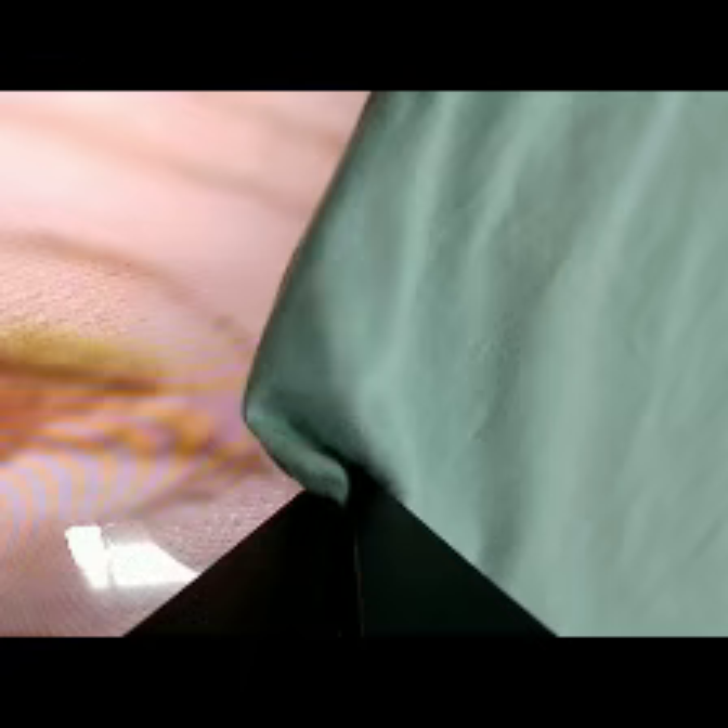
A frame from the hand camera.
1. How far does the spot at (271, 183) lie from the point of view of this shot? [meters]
Close to 0.162 m.
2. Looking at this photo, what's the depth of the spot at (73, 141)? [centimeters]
It's about 14.4 cm away.
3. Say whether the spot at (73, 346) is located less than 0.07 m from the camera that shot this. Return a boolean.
false
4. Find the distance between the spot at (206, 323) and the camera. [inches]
I'd say 6.7 in.
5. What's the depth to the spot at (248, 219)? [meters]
The spot at (248, 219) sits about 0.163 m away.
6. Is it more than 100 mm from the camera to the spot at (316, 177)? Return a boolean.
true
